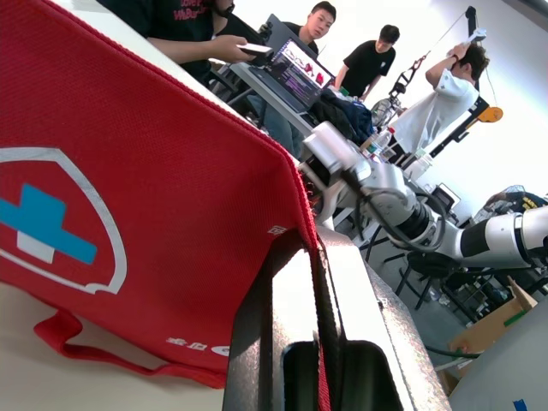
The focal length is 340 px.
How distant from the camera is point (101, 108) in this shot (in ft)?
0.28

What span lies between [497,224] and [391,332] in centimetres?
44.7

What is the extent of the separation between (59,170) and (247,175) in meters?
0.07

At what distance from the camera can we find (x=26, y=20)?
0.07 meters

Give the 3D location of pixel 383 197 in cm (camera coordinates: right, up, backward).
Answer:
(12.0, 1.0, -37.4)

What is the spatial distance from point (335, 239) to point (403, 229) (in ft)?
1.22

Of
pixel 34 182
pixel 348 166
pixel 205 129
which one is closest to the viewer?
pixel 205 129

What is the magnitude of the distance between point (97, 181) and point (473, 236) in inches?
18.24

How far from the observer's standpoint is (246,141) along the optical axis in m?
0.08

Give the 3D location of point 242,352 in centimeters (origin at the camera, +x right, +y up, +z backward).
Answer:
(-0.6, -2.6, -6.1)

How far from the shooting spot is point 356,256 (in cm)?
7.3

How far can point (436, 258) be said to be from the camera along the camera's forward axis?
1.501ft

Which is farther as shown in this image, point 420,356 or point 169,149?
point 169,149

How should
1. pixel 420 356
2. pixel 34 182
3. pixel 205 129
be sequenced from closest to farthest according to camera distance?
pixel 420 356, pixel 205 129, pixel 34 182

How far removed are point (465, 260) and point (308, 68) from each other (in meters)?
1.24

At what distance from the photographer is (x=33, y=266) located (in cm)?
15.4

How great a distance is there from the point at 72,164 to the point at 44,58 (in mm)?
34

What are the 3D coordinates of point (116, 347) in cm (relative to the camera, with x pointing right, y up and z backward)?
(-9.6, -8.5, -20.0)

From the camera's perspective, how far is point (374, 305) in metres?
0.06

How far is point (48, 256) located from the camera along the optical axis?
0.14 meters

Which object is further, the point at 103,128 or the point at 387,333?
the point at 103,128

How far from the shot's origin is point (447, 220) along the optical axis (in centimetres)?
45.6

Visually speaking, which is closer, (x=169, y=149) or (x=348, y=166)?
(x=169, y=149)
